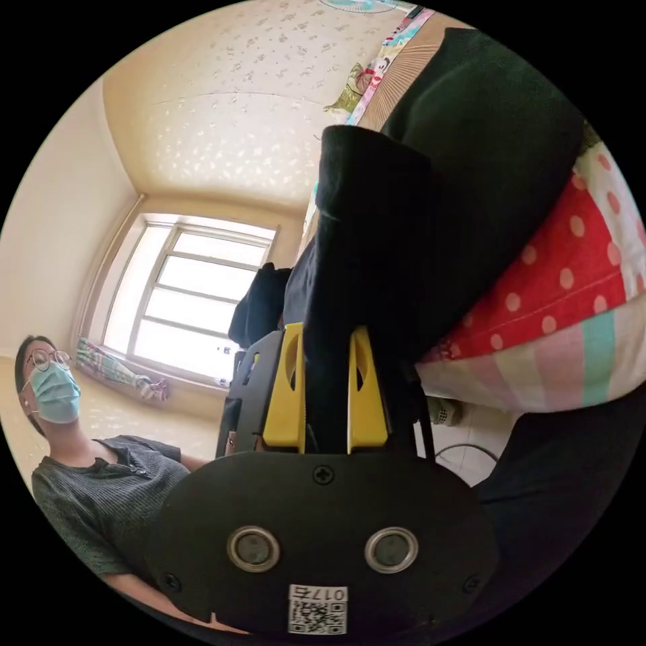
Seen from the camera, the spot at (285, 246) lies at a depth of 203.6 cm.
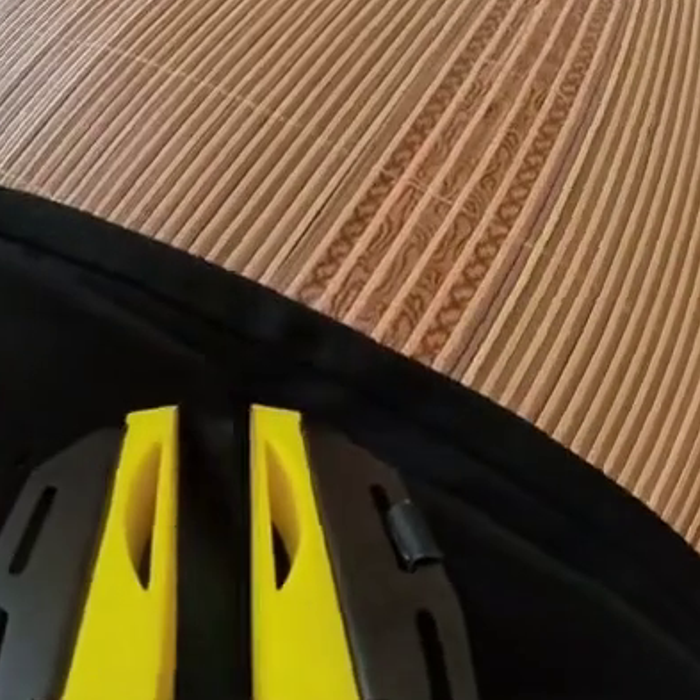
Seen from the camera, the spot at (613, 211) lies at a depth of 21.7 cm.
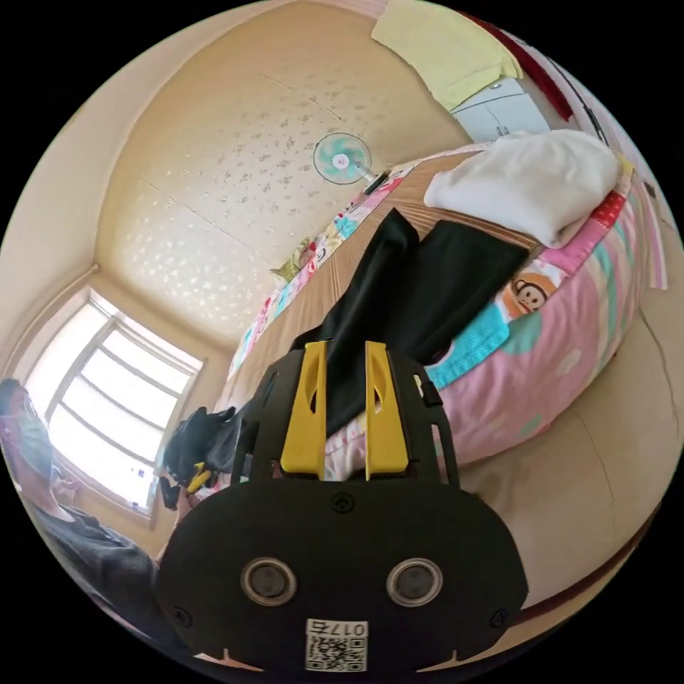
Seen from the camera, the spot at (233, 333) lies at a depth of 224.6 cm.
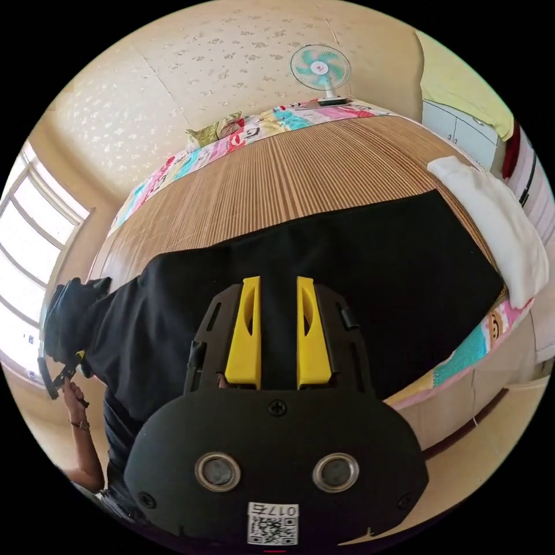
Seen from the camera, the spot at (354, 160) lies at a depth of 31.8 cm.
